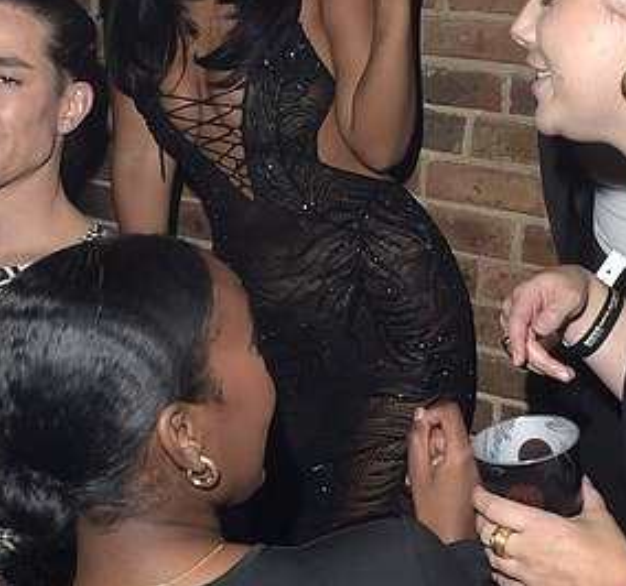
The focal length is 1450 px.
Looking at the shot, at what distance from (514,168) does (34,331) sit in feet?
5.72

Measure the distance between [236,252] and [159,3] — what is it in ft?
1.83

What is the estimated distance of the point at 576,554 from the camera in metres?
1.51

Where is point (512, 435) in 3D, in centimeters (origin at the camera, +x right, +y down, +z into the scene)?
(23, 16, 164)

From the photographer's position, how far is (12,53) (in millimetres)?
2544

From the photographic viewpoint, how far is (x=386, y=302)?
2.92m

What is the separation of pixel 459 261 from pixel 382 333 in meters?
0.38

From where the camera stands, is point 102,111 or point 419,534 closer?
point 419,534

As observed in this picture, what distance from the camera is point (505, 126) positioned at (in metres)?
3.12

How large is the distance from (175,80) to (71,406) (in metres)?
1.63

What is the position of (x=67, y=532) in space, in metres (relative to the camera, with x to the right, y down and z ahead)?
(-0.28, 0.27, 1.63)

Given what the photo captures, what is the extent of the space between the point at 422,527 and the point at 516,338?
560mm

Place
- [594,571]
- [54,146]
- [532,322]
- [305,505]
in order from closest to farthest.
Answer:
1. [594,571]
2. [532,322]
3. [54,146]
4. [305,505]

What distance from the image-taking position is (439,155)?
322 cm

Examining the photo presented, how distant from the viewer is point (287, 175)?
9.71ft

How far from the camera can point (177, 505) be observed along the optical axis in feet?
5.10

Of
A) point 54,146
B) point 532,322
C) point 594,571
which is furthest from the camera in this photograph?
point 54,146

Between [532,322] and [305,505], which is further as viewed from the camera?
[305,505]

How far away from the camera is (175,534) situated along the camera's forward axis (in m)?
1.54

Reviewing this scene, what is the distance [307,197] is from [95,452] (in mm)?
1467

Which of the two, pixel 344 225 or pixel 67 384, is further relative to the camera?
pixel 344 225

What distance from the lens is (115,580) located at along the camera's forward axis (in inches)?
60.5

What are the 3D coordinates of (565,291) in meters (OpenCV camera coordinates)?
(0.35, 0.00, 2.01)
